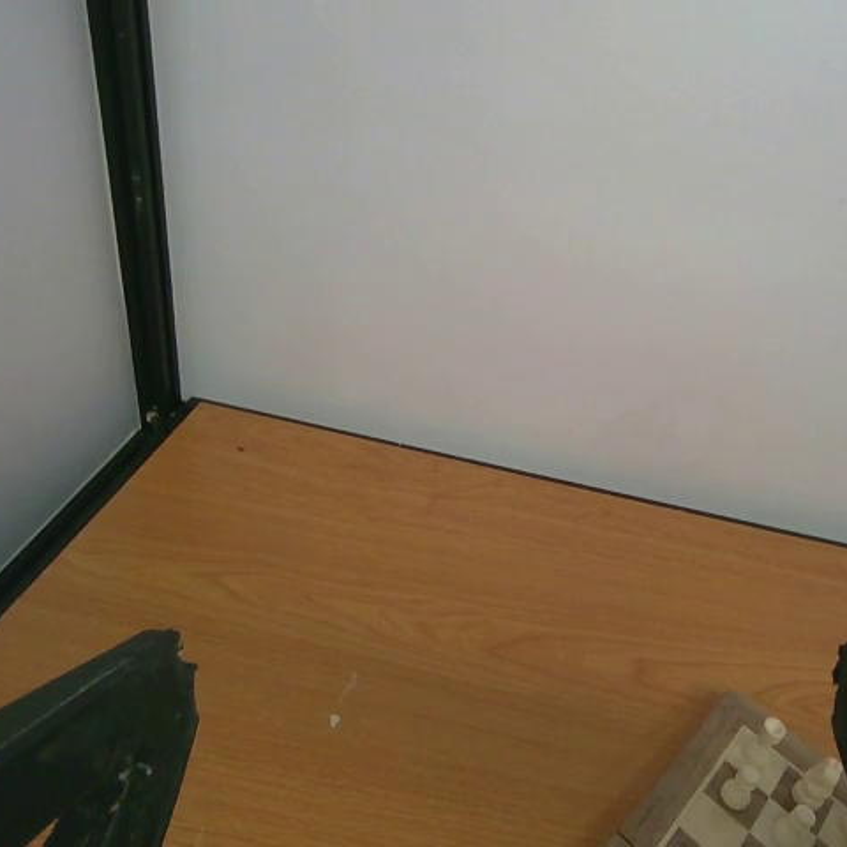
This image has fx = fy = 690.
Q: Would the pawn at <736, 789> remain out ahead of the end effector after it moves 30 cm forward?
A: No.
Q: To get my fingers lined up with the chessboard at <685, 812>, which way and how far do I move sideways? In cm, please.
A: It comes to 9.9 cm to the right.
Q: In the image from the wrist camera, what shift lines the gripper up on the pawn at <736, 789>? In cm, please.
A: Jog 13.1 cm to the right and 28.9 cm down.
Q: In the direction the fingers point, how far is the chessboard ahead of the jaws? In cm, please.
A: That'd be 19.2 cm.
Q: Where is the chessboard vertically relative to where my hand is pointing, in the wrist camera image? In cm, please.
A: Roughly 29.3 cm down.
